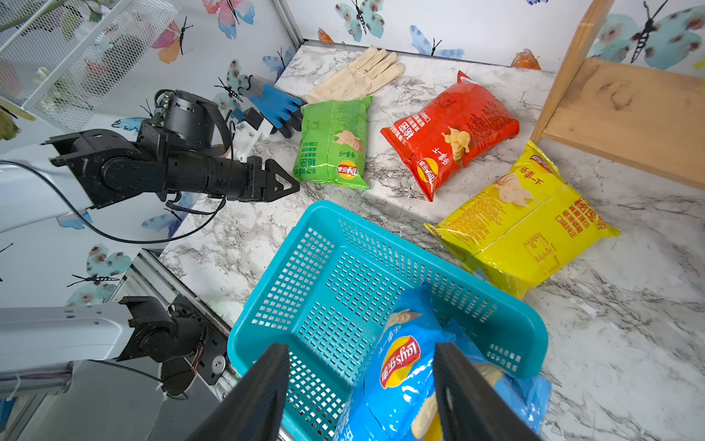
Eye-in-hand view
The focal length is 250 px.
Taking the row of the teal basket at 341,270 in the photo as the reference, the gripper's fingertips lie below it.
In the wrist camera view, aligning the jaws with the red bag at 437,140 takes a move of 0.138 meters to the right and 0.012 meters up.
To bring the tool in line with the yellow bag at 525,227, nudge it right.
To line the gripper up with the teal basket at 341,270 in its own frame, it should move 0.027 meters to the left and 0.198 meters down.
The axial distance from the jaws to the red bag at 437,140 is 0.373 meters.
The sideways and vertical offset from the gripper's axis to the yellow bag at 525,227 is 0.231 meters to the right and 0.072 meters down.
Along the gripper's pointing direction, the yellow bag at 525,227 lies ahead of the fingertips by 0.237 meters.
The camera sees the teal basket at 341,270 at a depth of 0.462 meters.
